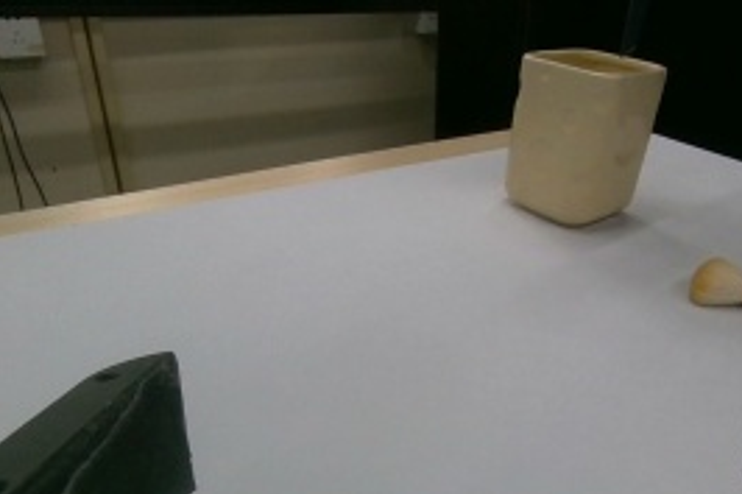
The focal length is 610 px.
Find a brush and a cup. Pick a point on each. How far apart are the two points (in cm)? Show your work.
Brush: at (726, 286), depth ≈ 35.7 cm
Cup: at (589, 90), depth ≈ 39.2 cm
Difference across the image ≈ 14.8 cm
Depth difference = 39.2 − 35.7 = 3.5 cm
Distance = √(difference across the image² + depth difference²) = √(14.8² + 3.5²) = 15.2 cm
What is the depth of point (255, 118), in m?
1.584
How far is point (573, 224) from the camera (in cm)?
44.4
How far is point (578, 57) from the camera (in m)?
0.457
